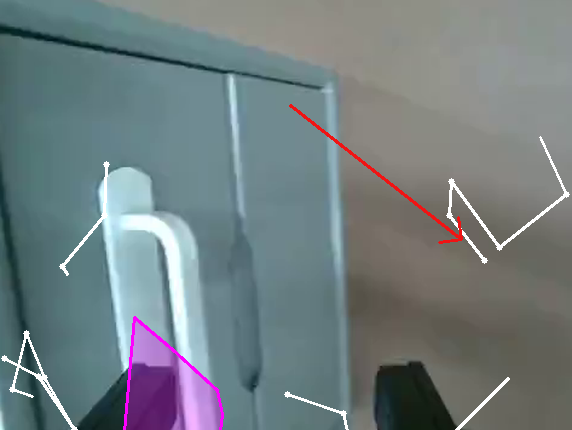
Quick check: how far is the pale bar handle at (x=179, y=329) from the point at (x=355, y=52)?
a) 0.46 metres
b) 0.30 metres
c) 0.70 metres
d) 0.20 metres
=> b
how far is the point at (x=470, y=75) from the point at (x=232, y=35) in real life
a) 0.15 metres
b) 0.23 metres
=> b
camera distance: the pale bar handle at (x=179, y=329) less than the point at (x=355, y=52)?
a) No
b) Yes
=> b
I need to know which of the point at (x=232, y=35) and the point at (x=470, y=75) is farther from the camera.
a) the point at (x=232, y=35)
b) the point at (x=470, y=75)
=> a
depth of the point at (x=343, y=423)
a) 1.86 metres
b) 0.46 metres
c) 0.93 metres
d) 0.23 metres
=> b
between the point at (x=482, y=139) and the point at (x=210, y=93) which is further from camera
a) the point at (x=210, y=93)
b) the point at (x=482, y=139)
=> b
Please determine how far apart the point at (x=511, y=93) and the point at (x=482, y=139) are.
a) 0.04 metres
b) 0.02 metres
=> a
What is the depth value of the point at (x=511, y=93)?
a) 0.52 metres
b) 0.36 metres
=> b
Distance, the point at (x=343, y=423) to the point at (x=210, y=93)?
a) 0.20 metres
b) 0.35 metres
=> b
